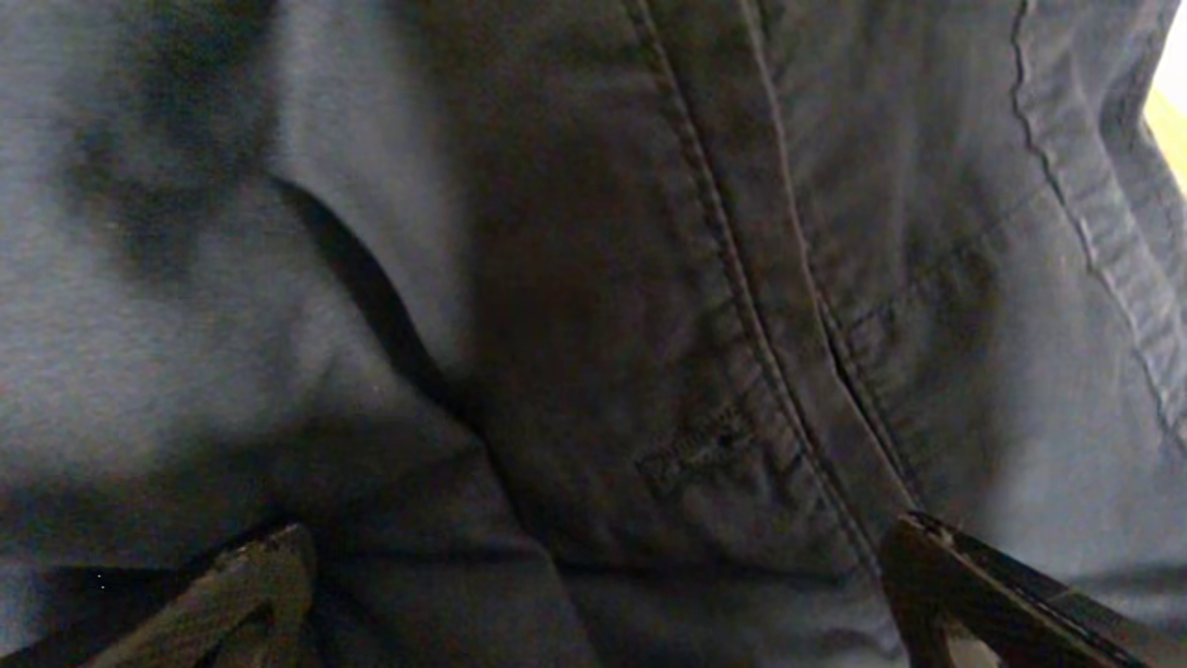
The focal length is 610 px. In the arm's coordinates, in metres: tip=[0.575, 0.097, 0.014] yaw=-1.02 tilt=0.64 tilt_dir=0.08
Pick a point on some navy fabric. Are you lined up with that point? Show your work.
Navy fabric: pixel (575, 294)
Spot straight below the gripper: (558, 522)
Gap right in the picture ≈ 0.001 m
Gap up in the picture ≈ 0.044 m
Picture right, in the arm's axes = (cos(yaw), sin(yaw)) = (cos(-1.02), sin(-1.02)) = (0.523, -0.852)
Picture up, in the arm's axes = (-sin(yaw), cos(yaw)) = (0.852, 0.523)
Move = gap right · picture right + gap up · picture up = 0.001 · (0.523, -0.852) + 0.044 · (0.852, 0.523) = (0.038, 0.022) m
New position = tip + move = (0.575, 0.097) + (0.038, 0.022) = (0.613, 0.119) m
Distance to move = √(0.038² + 0.022²) = 0.044 m
Lined up (within 0.02 m)? 0.044 ≥ 0.02, so no
